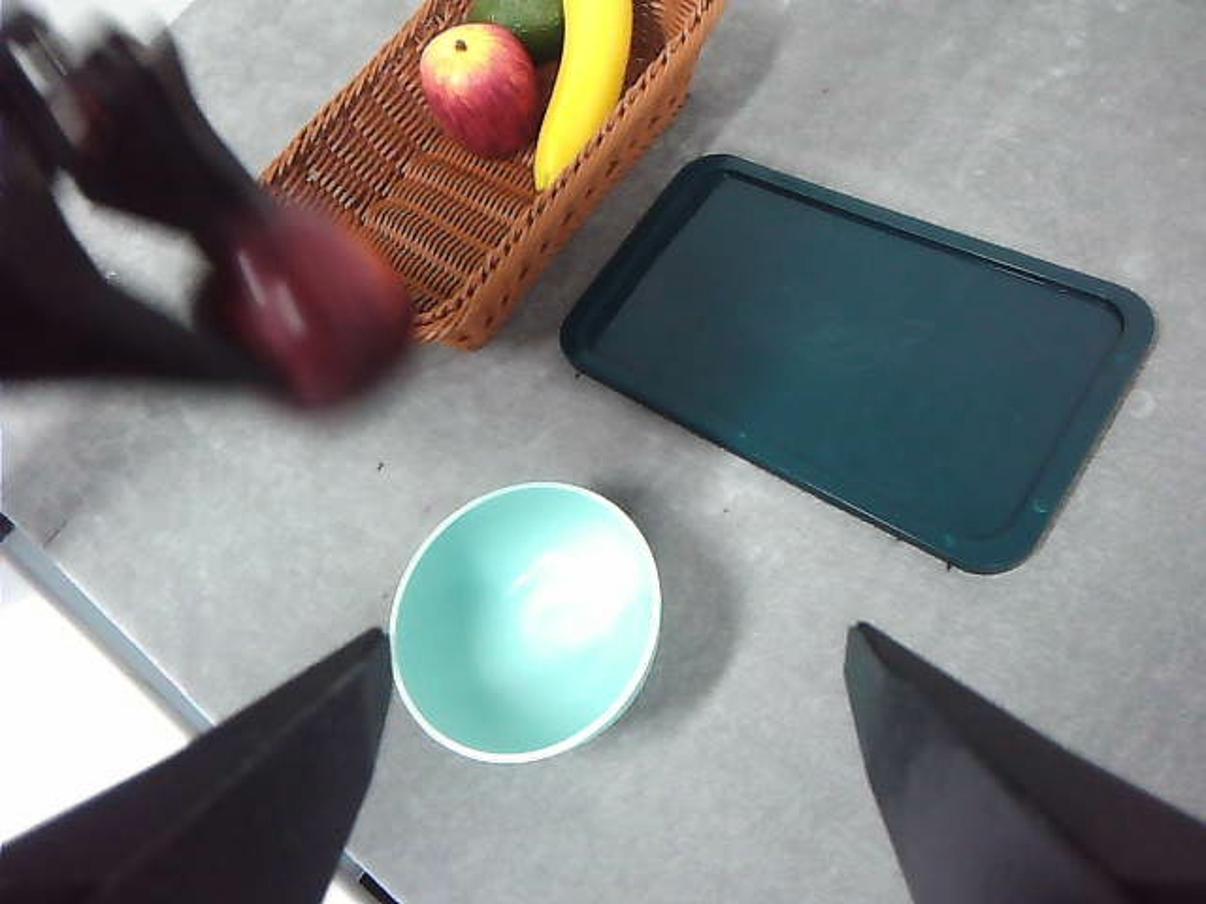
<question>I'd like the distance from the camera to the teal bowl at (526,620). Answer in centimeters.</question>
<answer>approx. 41.2 cm</answer>
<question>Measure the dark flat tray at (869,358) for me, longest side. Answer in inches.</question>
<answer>approx. 10.6 in</answer>
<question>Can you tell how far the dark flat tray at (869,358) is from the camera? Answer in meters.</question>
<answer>approx. 0.430 m</answer>
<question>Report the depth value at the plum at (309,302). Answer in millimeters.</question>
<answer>approx. 224 mm</answer>
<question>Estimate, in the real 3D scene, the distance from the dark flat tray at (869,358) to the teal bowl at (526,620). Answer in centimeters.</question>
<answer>approx. 21.6 cm</answer>
